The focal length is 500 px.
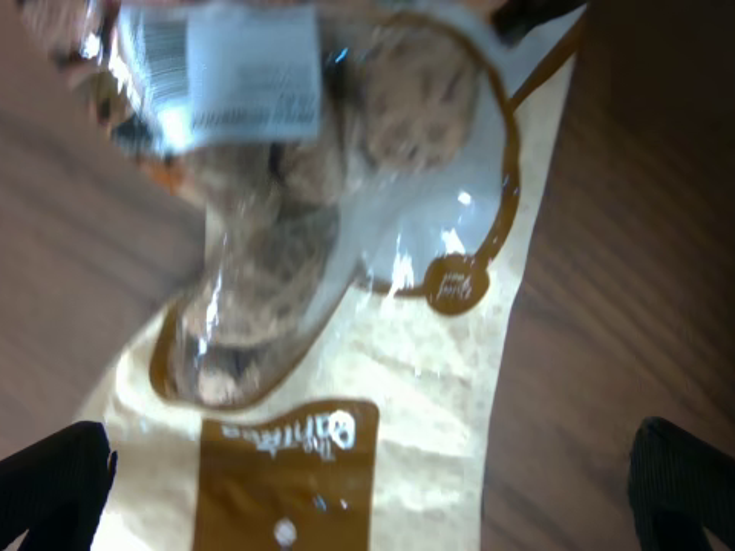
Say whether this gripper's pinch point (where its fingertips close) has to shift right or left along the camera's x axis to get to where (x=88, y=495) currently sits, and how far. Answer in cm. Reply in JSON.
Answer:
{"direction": "left", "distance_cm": 4.6}

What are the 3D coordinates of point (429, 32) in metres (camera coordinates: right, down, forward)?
(0.016, -0.065, 0.134)

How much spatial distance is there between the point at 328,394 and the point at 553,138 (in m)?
0.122

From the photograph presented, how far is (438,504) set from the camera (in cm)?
20.7

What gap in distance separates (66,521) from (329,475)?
12.8 centimetres

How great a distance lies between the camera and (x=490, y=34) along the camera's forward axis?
0.462ft

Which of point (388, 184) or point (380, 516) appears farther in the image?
point (380, 516)

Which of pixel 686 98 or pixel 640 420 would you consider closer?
pixel 686 98

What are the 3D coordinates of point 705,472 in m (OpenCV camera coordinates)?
(0.047, 0.028, 0.072)

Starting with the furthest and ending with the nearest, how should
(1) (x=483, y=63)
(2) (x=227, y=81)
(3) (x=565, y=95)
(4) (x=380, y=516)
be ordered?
(4) (x=380, y=516) > (3) (x=565, y=95) > (1) (x=483, y=63) > (2) (x=227, y=81)

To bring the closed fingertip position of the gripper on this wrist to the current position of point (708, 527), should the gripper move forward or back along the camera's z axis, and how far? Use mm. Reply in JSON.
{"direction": "back", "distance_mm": 30}

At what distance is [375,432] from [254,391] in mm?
59

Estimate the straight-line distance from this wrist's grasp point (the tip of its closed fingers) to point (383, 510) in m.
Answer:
0.127

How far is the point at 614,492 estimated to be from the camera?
0.088 meters

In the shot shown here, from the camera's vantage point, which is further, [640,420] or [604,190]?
[640,420]

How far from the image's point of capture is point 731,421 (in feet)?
0.628

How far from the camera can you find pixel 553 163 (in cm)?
17.0

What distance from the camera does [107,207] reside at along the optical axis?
0.605ft

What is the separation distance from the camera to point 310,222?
150 mm

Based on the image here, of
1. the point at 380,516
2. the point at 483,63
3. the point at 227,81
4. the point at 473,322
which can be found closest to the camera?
the point at 227,81

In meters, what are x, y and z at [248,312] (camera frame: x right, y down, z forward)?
(-0.036, 0.011, 0.149)

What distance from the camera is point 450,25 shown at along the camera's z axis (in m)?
0.135

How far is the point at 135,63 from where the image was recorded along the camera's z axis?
0.121 meters

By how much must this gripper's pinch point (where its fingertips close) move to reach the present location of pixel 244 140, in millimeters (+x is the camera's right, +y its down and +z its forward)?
(-25, -67, 25)

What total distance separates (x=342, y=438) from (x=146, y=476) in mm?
79

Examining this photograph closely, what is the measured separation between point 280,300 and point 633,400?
0.139 metres

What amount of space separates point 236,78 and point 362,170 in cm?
4.5
